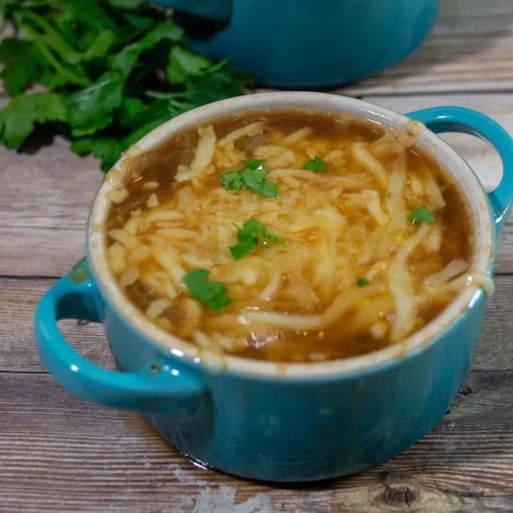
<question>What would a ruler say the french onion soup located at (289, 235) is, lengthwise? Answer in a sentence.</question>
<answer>I'd say 11.3 cm.</answer>
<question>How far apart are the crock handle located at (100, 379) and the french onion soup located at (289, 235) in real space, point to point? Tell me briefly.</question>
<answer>Estimated: 7.7 cm.</answer>
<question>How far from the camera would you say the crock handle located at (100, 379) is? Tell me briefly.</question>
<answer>Around 31.4 cm.</answer>
